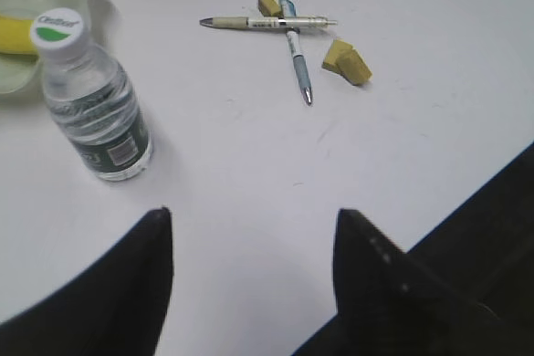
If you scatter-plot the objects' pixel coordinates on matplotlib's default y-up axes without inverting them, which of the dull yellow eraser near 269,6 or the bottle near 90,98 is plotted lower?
the dull yellow eraser
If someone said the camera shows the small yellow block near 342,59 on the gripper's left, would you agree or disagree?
disagree
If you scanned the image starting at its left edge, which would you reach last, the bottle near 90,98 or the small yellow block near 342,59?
the small yellow block
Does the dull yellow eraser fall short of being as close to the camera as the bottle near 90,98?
yes
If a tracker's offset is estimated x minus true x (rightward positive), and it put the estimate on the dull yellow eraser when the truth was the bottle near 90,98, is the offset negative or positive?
positive
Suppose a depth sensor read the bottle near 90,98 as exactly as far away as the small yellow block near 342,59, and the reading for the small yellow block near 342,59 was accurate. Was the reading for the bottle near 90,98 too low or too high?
too high
